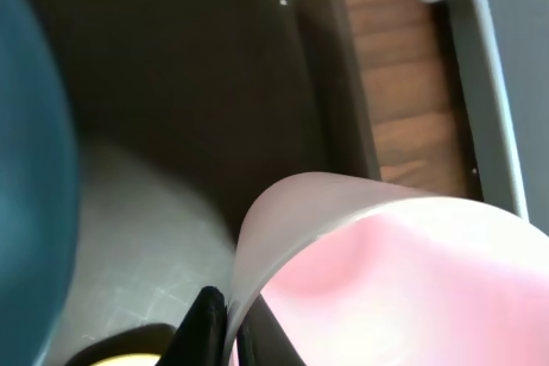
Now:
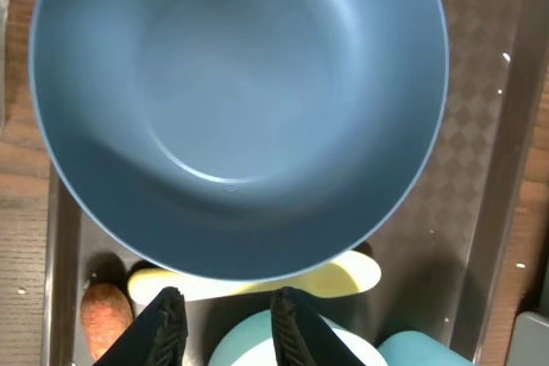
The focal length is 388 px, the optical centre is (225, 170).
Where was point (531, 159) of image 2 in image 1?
[393, 86]
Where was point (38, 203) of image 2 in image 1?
out of view
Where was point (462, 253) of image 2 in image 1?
hidden
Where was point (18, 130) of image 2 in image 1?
out of view
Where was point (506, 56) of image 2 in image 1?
out of view
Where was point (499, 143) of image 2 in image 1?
[322, 83]
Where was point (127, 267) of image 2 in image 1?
out of view
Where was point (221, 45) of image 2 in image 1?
out of view
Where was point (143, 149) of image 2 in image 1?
out of view
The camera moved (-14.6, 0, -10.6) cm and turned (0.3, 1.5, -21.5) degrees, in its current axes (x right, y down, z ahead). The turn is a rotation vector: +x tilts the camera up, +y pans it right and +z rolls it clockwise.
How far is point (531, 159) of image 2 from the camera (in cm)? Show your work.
Same point in image 1: (393, 86)
Lens distortion: small
Without the rotation = (393, 86) rotated by (-0.3, -1.5, 21.5) degrees = (400, 154)
Parallax in x = 400 − 531 = -131 px
Pixels from centre = 400 − 225 = 175 px
Depth = (focal length × move right − pixels from centre × move ahead) / parallax = (388 × (-14.6) − 175 × (-10.6)) / (-131) = (-5664.8 − (-1855)) / (-131) = -3809.8 / (-131) = 29.1 cm
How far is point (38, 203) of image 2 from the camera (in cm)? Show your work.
Same point in image 1: out of view, so can't triangulate
Depth ≈ 21.7 cm
